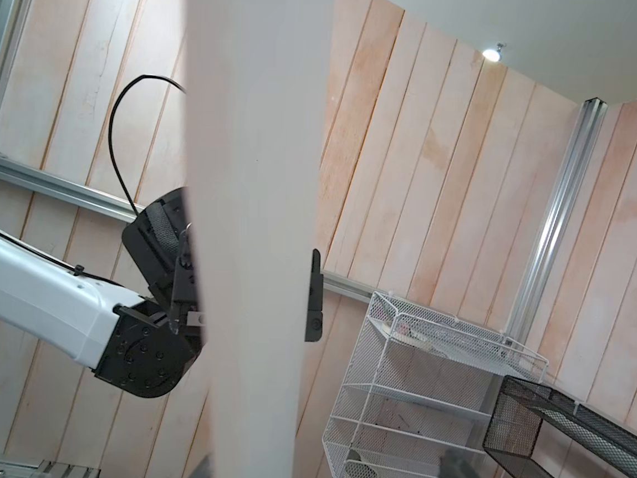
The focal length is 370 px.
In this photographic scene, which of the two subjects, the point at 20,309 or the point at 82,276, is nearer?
the point at 20,309

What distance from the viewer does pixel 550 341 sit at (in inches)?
27.77

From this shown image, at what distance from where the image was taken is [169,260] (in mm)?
318

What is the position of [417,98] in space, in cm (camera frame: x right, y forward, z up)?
(18.9, 71.5, 24.7)

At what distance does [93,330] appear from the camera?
292mm

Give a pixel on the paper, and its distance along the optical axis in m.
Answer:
(256, 222), 0.049 m

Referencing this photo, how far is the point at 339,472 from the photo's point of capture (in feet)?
2.021

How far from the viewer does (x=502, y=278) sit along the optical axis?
773mm

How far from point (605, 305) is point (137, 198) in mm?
814

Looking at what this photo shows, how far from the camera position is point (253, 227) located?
0.049m

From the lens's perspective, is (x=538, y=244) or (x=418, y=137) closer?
(x=418, y=137)

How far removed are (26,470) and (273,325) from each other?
30.36 inches

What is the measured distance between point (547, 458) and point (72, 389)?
83.7 centimetres

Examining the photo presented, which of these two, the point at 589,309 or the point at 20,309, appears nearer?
the point at 20,309

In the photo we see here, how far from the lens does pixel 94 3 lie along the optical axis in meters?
0.591

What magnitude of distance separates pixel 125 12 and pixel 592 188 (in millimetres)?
878

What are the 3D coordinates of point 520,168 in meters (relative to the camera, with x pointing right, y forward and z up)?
(0.424, 0.769, 0.136)

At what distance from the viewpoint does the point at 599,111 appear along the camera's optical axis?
2.452ft
